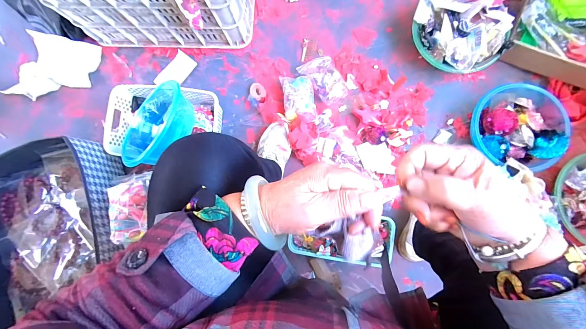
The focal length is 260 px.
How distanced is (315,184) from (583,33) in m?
0.97

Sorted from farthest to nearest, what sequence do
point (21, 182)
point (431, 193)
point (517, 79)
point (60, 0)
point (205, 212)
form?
point (517, 79), point (21, 182), point (60, 0), point (205, 212), point (431, 193)

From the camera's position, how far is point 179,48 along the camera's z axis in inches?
31.26

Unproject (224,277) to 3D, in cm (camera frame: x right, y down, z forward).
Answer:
(-6.3, 10.5, 24.6)

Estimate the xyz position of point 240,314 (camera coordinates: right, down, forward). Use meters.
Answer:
(-0.046, 0.132, 0.232)

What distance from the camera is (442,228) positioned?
236mm

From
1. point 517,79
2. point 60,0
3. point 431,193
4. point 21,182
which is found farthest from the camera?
point 517,79

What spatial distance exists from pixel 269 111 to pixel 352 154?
265 millimetres

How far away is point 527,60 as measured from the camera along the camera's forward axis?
0.76 m

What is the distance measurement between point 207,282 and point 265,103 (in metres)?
0.58

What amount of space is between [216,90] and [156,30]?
22.2 cm

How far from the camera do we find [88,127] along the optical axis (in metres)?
0.81

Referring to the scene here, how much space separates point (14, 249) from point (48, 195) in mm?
149

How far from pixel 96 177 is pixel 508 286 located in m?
0.78

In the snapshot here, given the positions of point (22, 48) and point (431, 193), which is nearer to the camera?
point (431, 193)

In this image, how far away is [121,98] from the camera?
0.73 meters

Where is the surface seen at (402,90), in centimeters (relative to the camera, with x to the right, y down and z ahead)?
(31.7, -21.2, 76.2)

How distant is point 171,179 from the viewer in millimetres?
298

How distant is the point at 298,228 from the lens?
0.22m

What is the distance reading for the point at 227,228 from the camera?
23.6cm

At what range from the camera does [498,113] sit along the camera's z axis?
655 mm

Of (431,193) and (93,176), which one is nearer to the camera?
(431,193)

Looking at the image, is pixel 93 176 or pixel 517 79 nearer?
pixel 93 176
